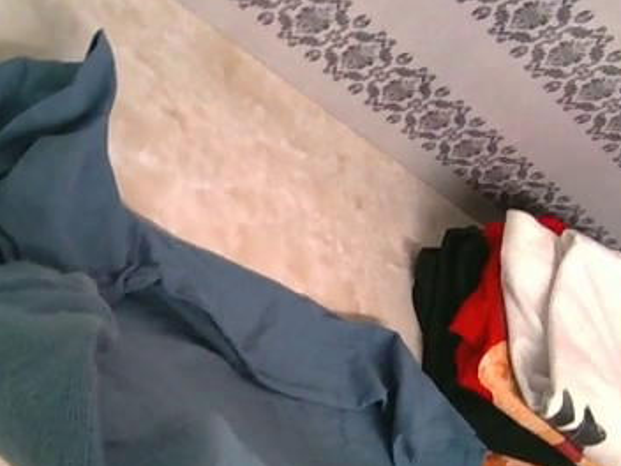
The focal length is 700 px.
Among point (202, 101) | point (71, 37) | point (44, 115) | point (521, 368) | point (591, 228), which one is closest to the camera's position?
point (44, 115)

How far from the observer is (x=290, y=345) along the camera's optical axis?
542mm

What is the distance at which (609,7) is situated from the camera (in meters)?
0.605

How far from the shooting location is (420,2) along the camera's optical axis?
603 millimetres

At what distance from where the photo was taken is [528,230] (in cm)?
69.4

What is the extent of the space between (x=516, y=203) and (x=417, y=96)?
0.228 metres

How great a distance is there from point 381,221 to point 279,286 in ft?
0.679

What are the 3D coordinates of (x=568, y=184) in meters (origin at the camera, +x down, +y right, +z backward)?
(-0.052, 0.282, -0.816)

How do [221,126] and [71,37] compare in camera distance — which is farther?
[221,126]

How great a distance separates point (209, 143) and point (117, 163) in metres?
0.099

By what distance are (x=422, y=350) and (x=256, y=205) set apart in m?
0.240

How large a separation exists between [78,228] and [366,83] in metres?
0.366

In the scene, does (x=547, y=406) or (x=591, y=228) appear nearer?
(x=547, y=406)

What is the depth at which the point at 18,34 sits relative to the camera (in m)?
0.468

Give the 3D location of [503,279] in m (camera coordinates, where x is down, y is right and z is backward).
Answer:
(0.046, 0.181, -0.688)

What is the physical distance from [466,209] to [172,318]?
0.492m

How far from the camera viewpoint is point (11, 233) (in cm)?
37.5

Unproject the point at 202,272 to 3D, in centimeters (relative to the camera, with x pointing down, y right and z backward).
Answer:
(2.9, -7.8, -49.4)

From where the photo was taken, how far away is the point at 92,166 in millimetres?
418

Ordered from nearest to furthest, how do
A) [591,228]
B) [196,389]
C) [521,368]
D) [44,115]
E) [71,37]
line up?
[44,115] < [196,389] < [71,37] < [521,368] < [591,228]

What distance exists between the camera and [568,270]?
689 millimetres

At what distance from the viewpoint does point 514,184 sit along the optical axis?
2.688ft

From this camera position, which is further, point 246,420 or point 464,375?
point 464,375
